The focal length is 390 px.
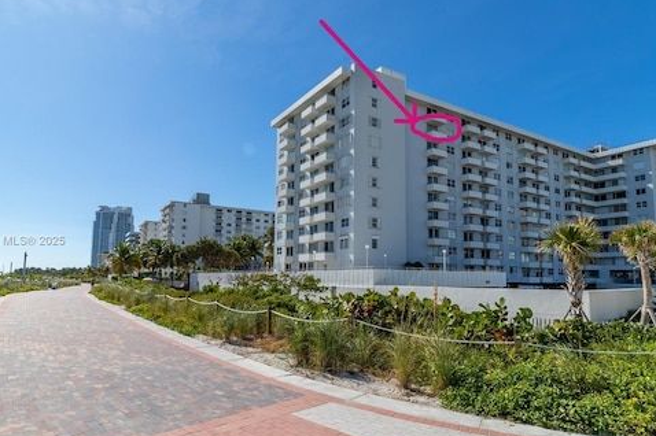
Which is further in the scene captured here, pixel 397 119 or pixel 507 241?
pixel 507 241

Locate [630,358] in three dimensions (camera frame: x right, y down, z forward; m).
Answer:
(6.01, 2.79, 7.52)

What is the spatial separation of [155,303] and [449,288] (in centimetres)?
1486

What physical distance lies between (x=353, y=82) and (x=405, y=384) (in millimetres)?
41188

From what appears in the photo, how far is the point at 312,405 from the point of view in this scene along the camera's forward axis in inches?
245

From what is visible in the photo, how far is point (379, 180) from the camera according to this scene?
44.1 meters

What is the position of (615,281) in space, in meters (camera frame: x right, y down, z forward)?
(46.18, 10.30, 61.63)

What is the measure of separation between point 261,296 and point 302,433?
12.5m

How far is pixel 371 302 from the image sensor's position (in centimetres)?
1042

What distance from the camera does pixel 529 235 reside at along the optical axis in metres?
58.8

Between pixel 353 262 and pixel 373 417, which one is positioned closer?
pixel 373 417

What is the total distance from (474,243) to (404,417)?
163 ft

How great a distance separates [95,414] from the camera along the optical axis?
5.54 m

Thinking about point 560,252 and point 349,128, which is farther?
point 349,128

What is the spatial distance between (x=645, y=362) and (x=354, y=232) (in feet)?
113

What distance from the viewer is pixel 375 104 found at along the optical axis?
45.3 metres

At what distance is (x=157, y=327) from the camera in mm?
14716

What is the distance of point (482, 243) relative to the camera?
52.5 metres

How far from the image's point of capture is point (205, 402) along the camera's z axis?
6.21 m

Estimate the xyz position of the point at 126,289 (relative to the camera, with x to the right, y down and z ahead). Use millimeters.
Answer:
(-13342, 4805, 25460)

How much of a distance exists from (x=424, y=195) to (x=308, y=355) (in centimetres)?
4290

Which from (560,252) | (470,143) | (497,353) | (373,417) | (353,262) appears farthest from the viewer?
(470,143)

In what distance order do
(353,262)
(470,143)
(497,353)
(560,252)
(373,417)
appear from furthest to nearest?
(470,143) → (353,262) → (560,252) → (497,353) → (373,417)
